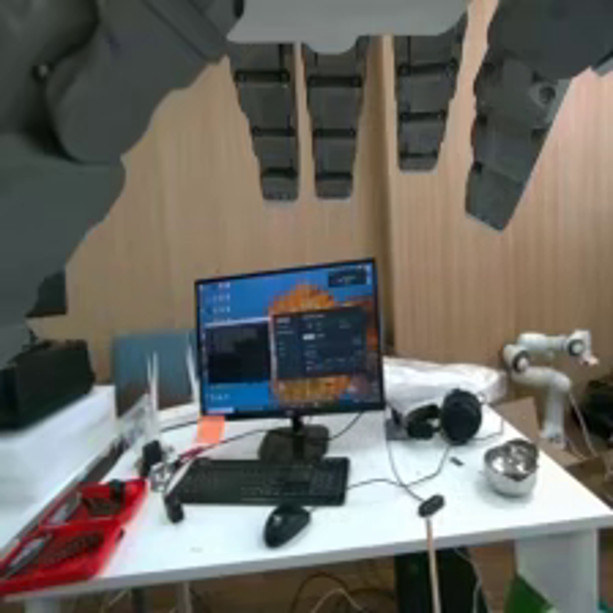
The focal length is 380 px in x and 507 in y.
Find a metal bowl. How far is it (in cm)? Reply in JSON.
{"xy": [513, 469], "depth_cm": 80.6}
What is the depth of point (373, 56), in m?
2.702
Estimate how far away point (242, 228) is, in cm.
283.1
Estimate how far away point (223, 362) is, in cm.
113.2
